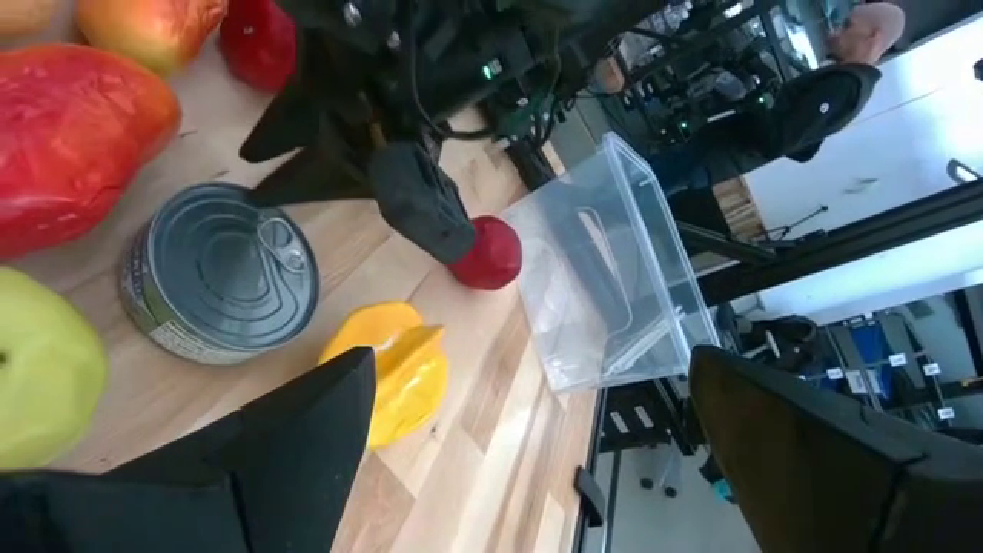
Q1. I need the width of the can. Use metres.
A1. 0.080

Q2. What's the camera's distance to the can (metres)?
A2. 0.226

Q3. How far do you reckon the green apple at pixel (52,352) is from the can at pixel (220,283) (metres)?
A3. 0.087

